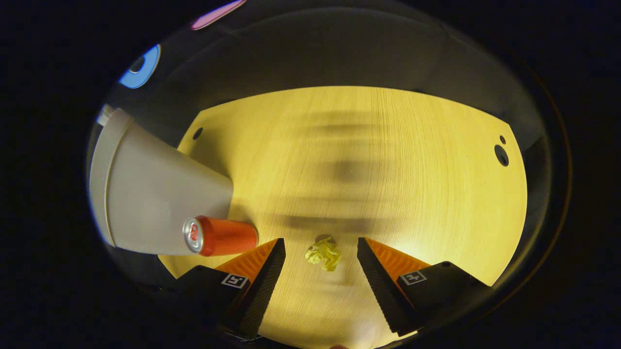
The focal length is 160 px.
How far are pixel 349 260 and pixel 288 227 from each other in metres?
0.108

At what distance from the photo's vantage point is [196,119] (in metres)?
0.403

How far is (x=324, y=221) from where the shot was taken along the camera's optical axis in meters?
0.216

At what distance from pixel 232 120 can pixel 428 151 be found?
0.438 meters

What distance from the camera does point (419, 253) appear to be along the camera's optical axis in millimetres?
164

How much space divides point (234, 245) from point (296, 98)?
336 mm

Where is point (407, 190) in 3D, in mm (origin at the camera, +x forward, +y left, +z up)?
(199, -143, -21)

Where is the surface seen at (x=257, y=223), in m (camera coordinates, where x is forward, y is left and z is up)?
(0.241, 0.090, -0.086)

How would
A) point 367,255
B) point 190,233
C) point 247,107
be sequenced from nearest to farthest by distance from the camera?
point 367,255 < point 190,233 < point 247,107

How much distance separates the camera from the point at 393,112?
238 millimetres

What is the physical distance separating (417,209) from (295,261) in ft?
0.676

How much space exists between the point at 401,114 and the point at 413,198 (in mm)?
176

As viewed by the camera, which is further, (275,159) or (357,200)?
(275,159)

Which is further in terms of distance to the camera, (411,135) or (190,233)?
(411,135)

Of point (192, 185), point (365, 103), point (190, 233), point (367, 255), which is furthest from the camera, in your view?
point (365, 103)

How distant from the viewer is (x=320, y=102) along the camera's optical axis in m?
0.278

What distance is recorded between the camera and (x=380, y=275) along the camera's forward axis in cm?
7.8

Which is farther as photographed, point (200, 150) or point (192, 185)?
point (200, 150)

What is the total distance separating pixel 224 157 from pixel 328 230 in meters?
0.273

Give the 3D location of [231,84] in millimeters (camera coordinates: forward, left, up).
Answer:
(301, 212, 284)

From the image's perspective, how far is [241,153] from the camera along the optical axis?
0.296 meters

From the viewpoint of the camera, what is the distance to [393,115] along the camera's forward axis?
0.776ft

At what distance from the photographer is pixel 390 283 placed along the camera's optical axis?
0.064m
